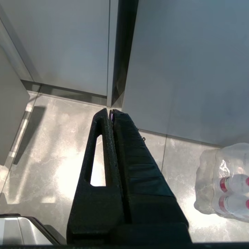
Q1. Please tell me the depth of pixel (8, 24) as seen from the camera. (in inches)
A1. It's roughly 22.9in from the lens.

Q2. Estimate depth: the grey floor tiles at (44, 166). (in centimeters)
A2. 83.1cm or so.

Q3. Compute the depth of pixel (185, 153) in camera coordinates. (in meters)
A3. Pixel (185, 153) sits about 0.899m away.

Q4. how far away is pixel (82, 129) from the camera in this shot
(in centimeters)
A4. It's roughly 89.2cm from the lens.

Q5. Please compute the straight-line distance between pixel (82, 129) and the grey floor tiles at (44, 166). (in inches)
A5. It comes to 8.3in.

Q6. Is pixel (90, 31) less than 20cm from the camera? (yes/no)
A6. No

